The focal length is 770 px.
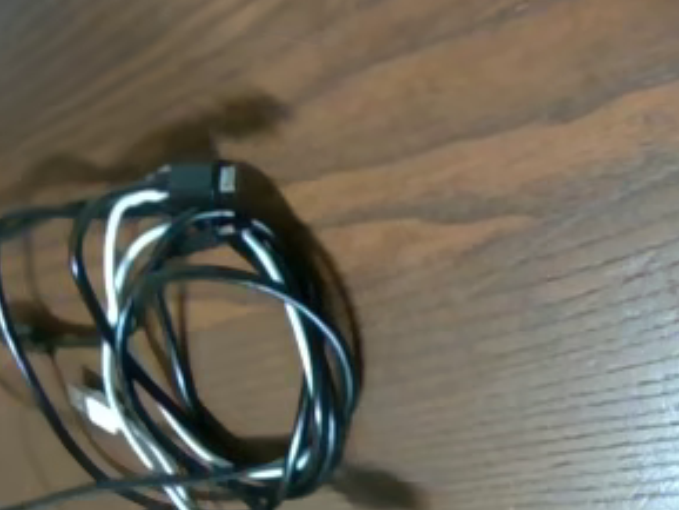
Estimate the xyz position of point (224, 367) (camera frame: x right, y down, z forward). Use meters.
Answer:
(-0.039, 0.040, 0.275)

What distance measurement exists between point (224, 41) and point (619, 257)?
0.436 feet

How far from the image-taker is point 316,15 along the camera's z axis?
212mm

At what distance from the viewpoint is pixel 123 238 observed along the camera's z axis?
28.9 centimetres

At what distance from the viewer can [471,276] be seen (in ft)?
0.657

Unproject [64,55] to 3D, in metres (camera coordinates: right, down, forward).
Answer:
(-0.093, -0.068, 0.286)

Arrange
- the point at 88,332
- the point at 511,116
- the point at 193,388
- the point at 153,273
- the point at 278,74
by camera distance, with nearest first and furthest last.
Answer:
the point at 511,116, the point at 278,74, the point at 153,273, the point at 193,388, the point at 88,332

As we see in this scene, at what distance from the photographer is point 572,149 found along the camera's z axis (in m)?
0.174

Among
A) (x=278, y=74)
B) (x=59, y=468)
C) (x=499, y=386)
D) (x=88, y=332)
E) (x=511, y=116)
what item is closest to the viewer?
(x=511, y=116)

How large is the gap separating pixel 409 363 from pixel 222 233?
0.071 meters

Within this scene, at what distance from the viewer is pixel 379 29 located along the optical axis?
0.657 ft

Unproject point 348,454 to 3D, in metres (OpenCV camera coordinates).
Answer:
(0.004, 0.065, 0.247)

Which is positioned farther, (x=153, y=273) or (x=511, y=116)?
(x=153, y=273)

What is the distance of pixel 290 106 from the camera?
226 mm

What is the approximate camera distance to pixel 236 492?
27.9 centimetres

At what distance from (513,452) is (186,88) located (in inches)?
5.89

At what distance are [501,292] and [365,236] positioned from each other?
45 mm

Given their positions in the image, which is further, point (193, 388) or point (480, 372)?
point (193, 388)

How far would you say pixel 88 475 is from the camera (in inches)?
13.98

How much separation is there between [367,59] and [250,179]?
59 mm

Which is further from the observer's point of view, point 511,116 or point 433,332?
point 433,332

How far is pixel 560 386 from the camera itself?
191 mm

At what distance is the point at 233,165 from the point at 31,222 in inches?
4.55
